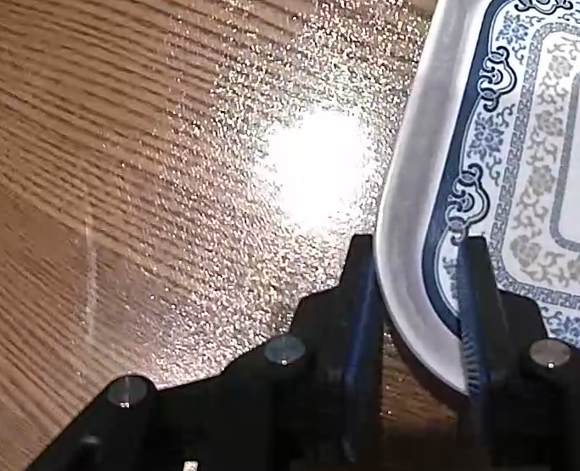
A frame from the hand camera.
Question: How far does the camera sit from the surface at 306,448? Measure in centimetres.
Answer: 7.7 centimetres

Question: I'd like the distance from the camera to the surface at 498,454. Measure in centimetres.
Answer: 7.2 centimetres

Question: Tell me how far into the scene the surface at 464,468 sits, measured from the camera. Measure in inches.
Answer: 5.0 inches

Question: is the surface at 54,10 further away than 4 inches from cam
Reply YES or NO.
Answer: YES

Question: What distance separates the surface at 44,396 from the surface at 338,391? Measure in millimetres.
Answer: 112 millimetres

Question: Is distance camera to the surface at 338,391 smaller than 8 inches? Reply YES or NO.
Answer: YES

